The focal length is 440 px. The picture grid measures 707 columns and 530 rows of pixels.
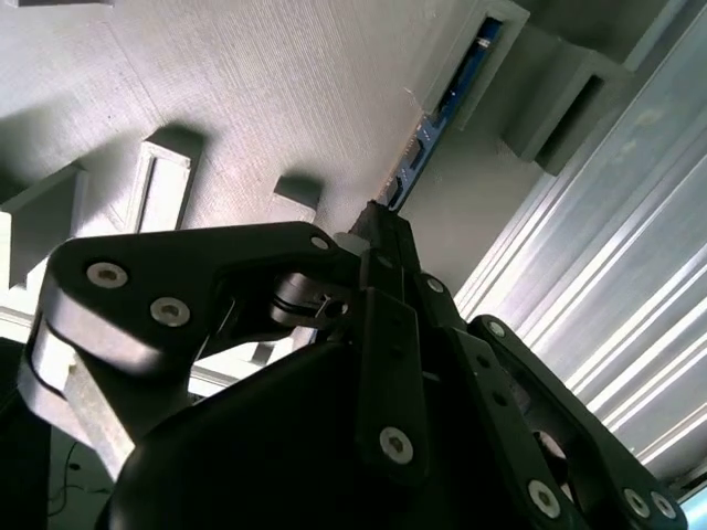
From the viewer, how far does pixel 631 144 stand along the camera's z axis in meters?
0.16

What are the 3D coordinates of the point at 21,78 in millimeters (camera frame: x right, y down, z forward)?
(-114, -63, 149)

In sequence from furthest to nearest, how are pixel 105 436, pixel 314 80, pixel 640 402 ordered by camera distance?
pixel 640 402
pixel 314 80
pixel 105 436

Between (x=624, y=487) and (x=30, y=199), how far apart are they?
0.18m

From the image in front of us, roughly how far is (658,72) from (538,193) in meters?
0.06

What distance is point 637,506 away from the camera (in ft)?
0.27

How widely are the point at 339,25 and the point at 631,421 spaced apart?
0.26 metres

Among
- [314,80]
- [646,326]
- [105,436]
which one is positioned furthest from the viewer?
[646,326]

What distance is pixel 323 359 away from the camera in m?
0.09

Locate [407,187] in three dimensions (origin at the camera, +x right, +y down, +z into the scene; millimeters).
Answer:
(19, -26, 155)

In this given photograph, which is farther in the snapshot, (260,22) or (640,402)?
(640,402)

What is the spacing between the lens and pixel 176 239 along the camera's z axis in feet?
0.30

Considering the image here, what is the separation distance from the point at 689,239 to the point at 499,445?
0.17 metres

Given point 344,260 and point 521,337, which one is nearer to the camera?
point 344,260

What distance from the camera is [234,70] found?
146 millimetres

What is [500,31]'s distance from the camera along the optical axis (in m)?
0.12

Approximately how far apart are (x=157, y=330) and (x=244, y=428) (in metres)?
0.02

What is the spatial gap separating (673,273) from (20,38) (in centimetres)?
27.0

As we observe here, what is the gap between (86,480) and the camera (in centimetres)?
156.9

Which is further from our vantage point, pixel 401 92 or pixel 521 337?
pixel 521 337

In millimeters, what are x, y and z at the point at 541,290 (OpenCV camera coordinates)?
(87, 14, 201)

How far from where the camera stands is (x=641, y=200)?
0.18 meters

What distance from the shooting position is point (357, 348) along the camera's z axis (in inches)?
3.37
